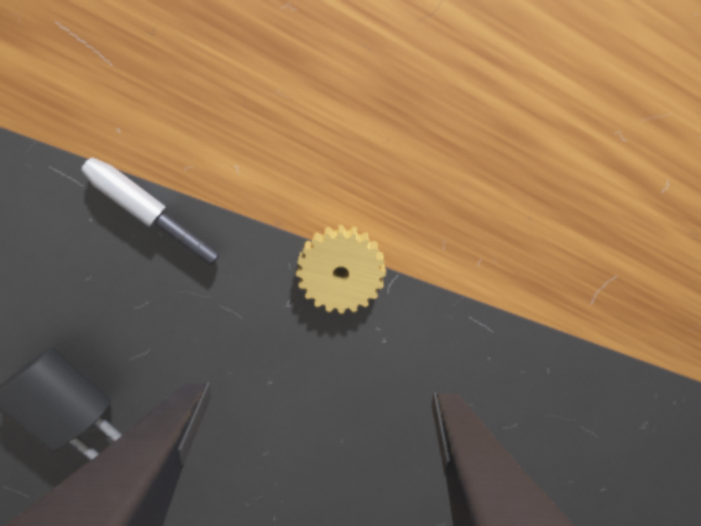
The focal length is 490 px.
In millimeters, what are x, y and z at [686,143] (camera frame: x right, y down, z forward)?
(137, -49, 199)

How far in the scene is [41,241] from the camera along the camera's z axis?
21.8 cm

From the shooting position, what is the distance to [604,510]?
27.9 centimetres

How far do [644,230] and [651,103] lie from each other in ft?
0.177

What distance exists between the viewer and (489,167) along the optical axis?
204mm

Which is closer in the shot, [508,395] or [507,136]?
[507,136]

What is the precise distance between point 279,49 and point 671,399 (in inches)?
9.80

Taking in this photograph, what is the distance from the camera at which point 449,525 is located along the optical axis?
0.285 metres

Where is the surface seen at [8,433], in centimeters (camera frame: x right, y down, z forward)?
(-18.2, 9.1, 26.2)

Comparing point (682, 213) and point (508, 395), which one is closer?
point (682, 213)

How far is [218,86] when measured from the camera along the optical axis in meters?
0.193

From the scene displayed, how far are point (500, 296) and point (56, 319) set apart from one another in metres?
0.210

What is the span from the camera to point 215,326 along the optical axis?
0.768ft

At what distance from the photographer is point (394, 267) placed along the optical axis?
0.731ft

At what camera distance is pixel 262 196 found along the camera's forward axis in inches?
8.28

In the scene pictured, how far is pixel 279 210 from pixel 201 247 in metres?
0.037

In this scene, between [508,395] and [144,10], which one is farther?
[508,395]
